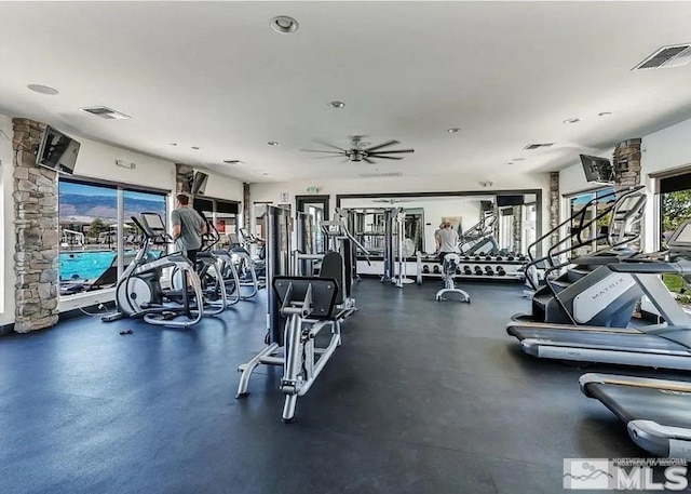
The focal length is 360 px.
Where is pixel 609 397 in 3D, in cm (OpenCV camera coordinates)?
(172, 98, 235)

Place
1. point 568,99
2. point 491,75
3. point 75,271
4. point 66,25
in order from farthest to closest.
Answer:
point 75,271
point 568,99
point 491,75
point 66,25

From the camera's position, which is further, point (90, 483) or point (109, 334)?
point (109, 334)

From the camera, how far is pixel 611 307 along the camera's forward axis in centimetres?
393

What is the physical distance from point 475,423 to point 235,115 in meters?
3.96

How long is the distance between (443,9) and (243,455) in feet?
9.54

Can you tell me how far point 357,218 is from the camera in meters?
9.96

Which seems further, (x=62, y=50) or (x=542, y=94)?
(x=542, y=94)

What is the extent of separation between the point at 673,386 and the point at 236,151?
242 inches

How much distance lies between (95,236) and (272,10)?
5.29 meters

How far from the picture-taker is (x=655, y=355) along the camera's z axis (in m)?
3.15

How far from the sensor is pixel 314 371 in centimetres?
295

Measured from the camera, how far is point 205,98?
12.3 ft

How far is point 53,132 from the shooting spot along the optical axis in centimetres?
449

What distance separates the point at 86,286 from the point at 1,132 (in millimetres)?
2485

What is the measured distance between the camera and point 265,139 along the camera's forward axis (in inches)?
215

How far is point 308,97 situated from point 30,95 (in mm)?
2793

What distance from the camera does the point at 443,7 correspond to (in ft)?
7.26

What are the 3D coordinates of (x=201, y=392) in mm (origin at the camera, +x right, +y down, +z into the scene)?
(-1130, 1143, 2826)

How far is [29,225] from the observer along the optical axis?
14.9 ft

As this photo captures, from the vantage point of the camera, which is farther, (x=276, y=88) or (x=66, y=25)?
(x=276, y=88)

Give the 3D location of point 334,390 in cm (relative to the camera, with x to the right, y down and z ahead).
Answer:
(-9, 114, 286)

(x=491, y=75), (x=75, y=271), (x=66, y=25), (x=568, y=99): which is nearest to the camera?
(x=66, y=25)
